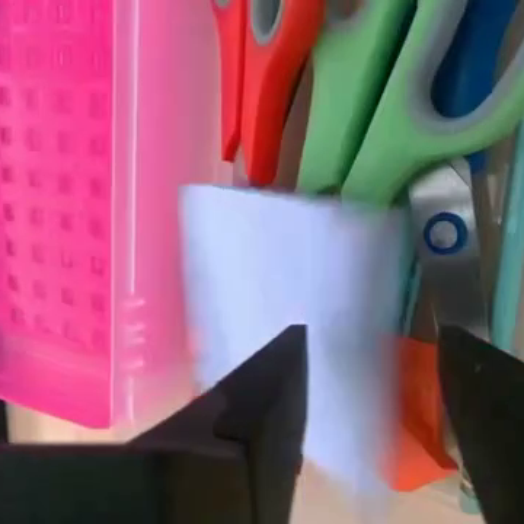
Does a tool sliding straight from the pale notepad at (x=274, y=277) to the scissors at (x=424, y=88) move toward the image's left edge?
No

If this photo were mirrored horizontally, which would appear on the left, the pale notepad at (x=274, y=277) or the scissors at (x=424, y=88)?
The scissors

